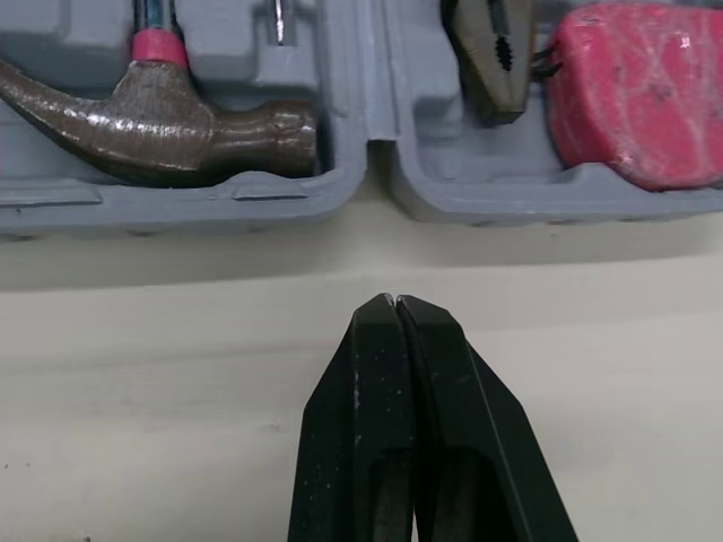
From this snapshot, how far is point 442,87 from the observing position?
115mm

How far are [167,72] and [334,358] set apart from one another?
78mm

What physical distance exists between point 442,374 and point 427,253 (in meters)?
0.061

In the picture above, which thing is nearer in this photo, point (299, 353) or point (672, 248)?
point (299, 353)

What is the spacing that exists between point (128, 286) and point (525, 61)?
0.121 m

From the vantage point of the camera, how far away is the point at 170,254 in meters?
0.112

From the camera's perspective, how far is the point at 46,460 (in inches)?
3.93

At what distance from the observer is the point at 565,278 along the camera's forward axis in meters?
0.132

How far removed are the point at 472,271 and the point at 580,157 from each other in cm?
4.5

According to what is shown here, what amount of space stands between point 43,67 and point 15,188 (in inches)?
1.23

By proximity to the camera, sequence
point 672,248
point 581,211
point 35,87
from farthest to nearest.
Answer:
point 672,248 → point 581,211 → point 35,87

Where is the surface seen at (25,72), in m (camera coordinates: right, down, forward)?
(-0.078, -0.046, 0.100)

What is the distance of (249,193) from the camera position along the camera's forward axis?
0.098 m

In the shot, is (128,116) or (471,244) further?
(471,244)

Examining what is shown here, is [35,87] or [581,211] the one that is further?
[581,211]

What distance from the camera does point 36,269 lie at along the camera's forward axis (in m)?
0.105

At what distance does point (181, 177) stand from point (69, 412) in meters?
0.061

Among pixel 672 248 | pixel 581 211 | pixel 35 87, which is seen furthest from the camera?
pixel 672 248

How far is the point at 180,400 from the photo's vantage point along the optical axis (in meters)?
0.107

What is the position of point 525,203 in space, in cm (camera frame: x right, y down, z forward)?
(4.1, -1.8, 11.2)

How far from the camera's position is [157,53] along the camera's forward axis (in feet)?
0.334

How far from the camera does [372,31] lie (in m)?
0.111

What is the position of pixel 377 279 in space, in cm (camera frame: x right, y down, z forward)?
(0.3, 0.1, 12.0)
